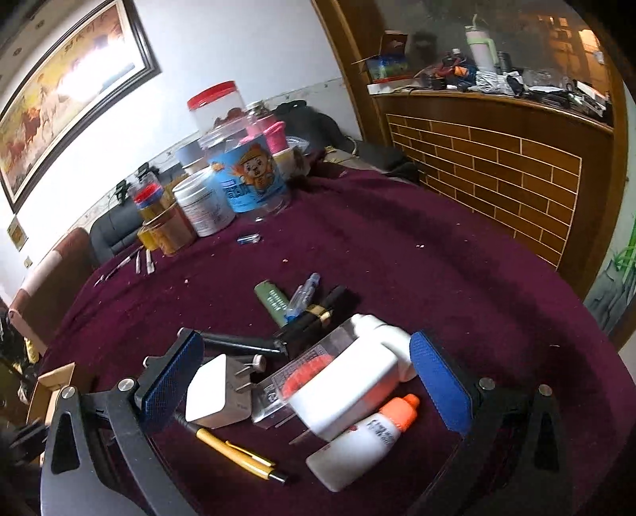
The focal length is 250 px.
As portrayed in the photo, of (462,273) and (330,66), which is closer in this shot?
(462,273)

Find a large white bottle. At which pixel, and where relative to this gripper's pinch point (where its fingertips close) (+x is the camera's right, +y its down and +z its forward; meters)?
(353, 385), offset (0.023, 0.024, -0.021)

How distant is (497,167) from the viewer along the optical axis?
53.8 centimetres

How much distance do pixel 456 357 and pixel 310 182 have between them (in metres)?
0.318

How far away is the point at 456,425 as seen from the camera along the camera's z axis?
0.057 m

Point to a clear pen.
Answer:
(303, 293)

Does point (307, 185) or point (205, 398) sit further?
point (307, 185)

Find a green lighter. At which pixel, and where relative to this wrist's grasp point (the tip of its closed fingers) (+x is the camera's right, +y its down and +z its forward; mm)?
(272, 299), offset (-30, -2, 90)

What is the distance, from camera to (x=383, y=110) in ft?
3.290

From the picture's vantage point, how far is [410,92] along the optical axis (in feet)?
2.367

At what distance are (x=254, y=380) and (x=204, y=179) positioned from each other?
13.00 inches

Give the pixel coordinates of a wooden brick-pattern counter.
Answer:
[496,174]

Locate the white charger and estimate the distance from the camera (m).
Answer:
(210, 392), 0.140 m

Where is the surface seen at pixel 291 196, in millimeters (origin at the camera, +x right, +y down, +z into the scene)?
(-22, -106, 389)

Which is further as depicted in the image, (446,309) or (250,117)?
(250,117)

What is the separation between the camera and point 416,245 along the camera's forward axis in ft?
0.731

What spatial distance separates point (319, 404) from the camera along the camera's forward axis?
0.106m

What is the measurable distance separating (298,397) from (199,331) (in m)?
0.157

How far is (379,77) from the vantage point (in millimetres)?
820

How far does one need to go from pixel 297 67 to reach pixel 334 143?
0.605 metres

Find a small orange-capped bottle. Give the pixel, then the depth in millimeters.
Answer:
(361, 441), 97 millimeters

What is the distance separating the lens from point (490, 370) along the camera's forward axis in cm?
11.2

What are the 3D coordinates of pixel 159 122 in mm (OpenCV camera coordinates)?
(-932, -889, 1180)
